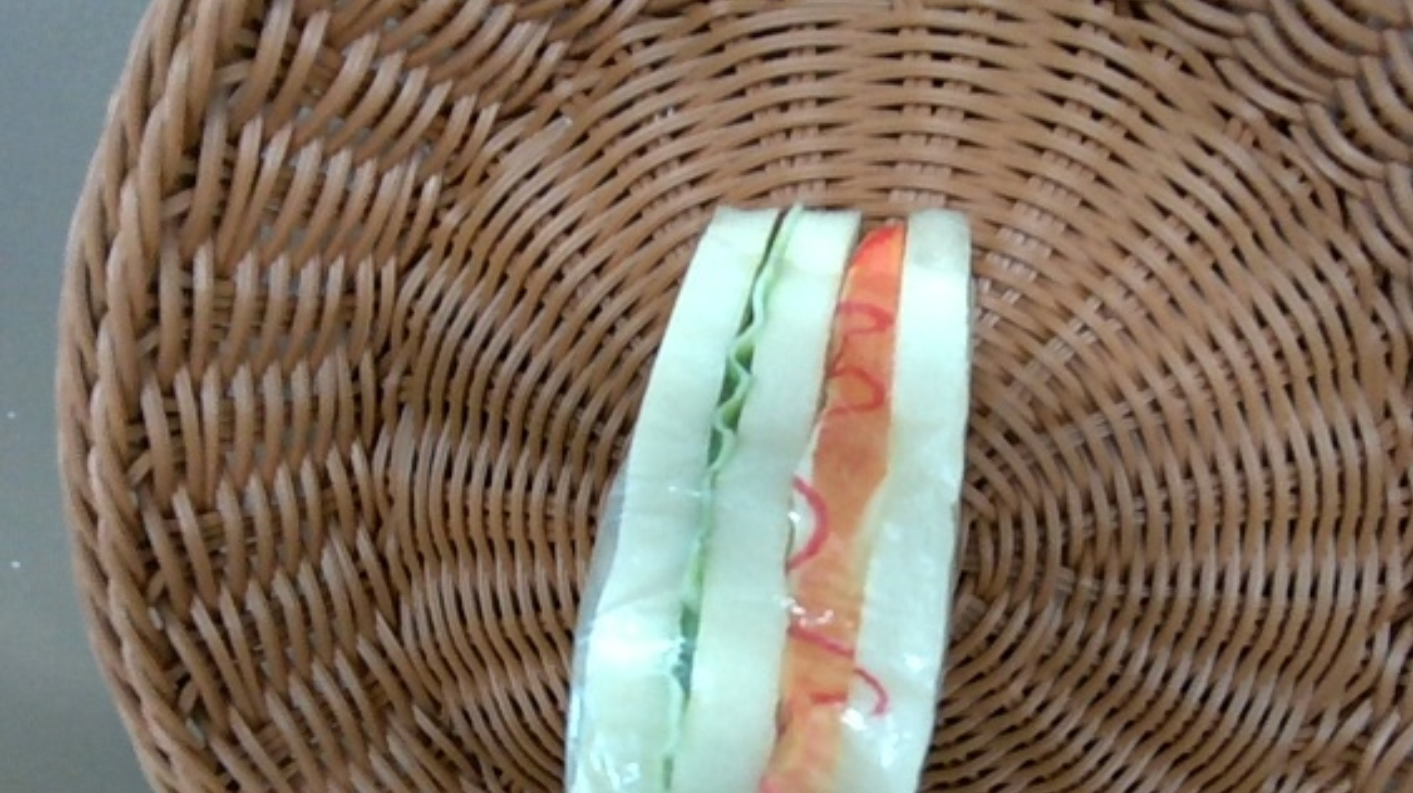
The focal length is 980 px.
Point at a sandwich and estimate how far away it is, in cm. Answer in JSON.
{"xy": [776, 658], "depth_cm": 13.4}
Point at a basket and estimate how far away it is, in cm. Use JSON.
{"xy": [1253, 505], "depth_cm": 19.4}
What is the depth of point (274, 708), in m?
0.203
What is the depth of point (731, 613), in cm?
13.6
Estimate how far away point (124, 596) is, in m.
0.180
